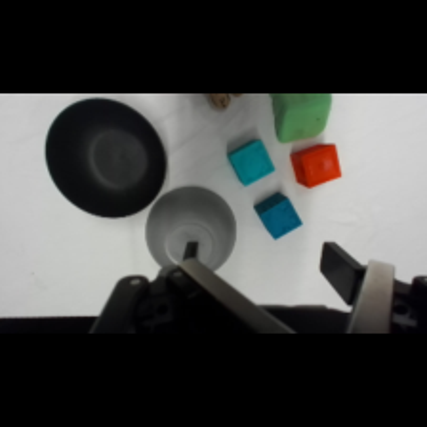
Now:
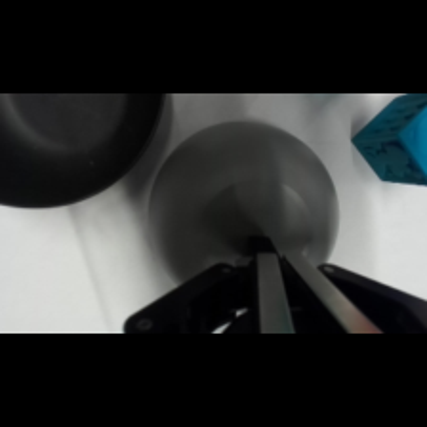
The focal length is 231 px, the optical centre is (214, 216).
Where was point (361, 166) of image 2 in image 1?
[256, 220]
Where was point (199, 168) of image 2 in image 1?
[172, 211]
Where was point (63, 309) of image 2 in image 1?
[94, 259]
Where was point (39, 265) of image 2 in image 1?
[87, 235]
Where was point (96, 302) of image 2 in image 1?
[111, 259]
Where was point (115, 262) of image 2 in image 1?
[125, 241]
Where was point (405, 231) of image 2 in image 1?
[274, 256]
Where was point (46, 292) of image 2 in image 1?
[87, 249]
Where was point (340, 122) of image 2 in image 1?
[248, 198]
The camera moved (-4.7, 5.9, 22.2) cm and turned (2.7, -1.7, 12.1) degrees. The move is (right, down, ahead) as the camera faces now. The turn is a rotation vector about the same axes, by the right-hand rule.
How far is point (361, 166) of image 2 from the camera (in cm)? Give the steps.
Same point in image 1: (256, 220)
Lens distortion: small
Without the rotation = (256, 220) rotated by (-2.7, 1.7, -12.1) degrees = (264, 221)
Shift in x = 264 − 361 = -97 px
Pixels from centre = 264 − 214 = 50 px
Depth = (focal length × move right − pixels from centre × move ahead) / shift = (231 × (-4.7) − 50 × 22.2) / (-97) = (-1085.7 − 1110) / (-97) = -2195.7 / (-97) = 22.6 cm
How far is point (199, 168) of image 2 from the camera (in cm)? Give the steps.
Same point in image 1: (172, 211)
Lens distortion: small
Without the rotation = (172, 211) rotated by (-2.7, 1.7, -12.1) degrees = (180, 230)
Shift in y = 230 − 168 = 62 px
Pixels from centre = 230 − 216 = 14 px
Depth = (focal length × move down − pixels from centre × move ahead) / shift = (231 × 5.9 − 14 × 22.2) / 62 = (1362.9 − 310.8) / 62 = 1052.1 / 62 = 17.0 cm
